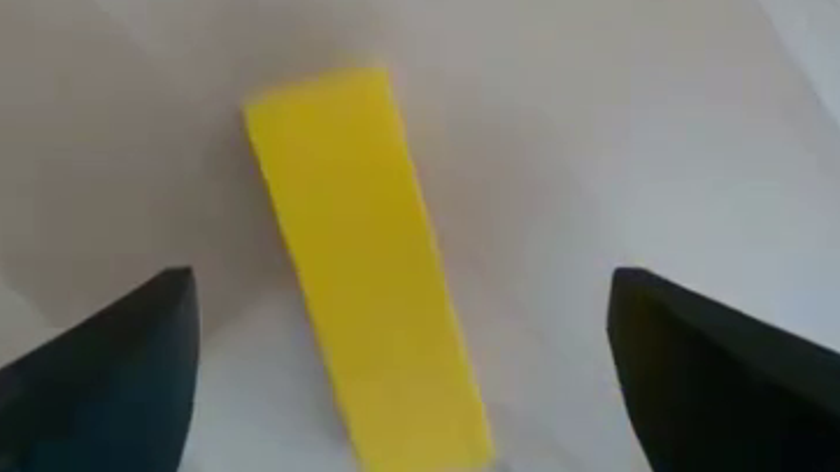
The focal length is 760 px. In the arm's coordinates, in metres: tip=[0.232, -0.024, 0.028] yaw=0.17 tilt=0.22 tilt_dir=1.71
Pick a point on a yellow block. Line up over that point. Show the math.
Yellow block: pixel (368, 273)
Spot straight below the gripper: (394, 283)
Error right in the picture ≈ -0.004 m
Error up in the picture ≈ 0.002 m
Picture right, in the arm's axes = (cos(yaw), sin(yaw)) = (cos(0.17), sin(0.17)) = (0.986, 0.169)
Picture up, in the arm's axes = (-sin(yaw), cos(yaw)) = (-0.169, 0.986)
Move = error right × picture right + error up × picture up = -0.004 × (0.986, 0.169) + 0.002 × (-0.169, 0.986) = (-0.004, 0.001) m
New position = tip + move = (0.232, -0.024) + (-0.004, 0.001) = (0.228, -0.023) m
Length of the move = √((-0.004)² + 0.001²) = 0.004 m
Lined up before moving (within 0.02 m)? 0.004 < 0.02, so yes
